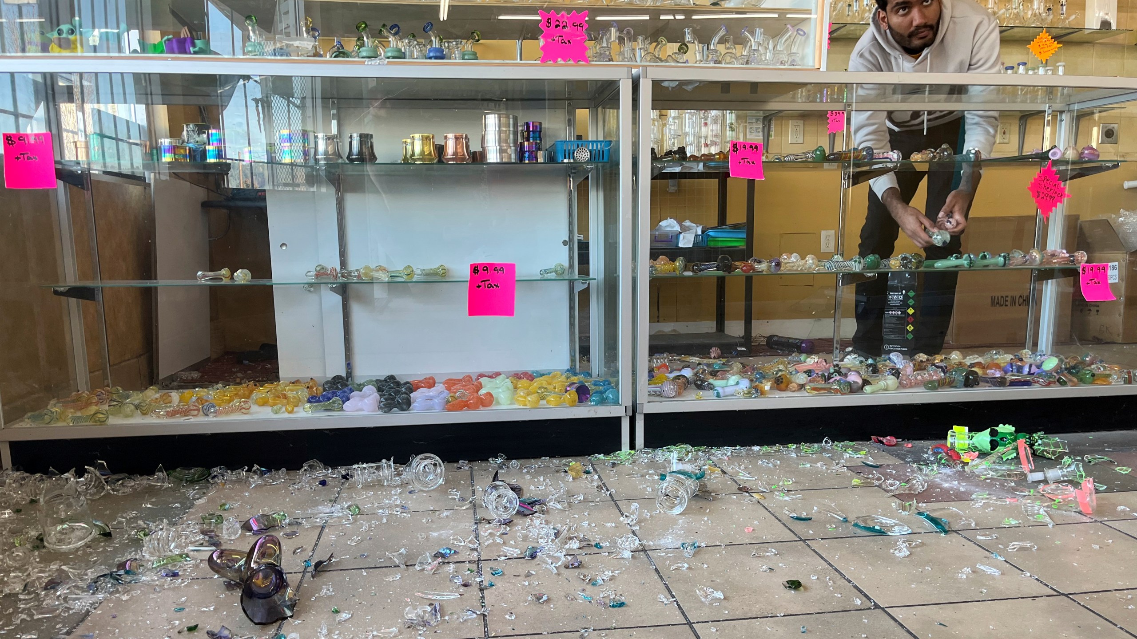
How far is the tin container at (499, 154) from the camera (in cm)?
301.8
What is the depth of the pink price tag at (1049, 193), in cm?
329.5
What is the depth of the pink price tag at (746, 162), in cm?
301.0
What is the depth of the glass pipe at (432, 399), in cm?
280.7
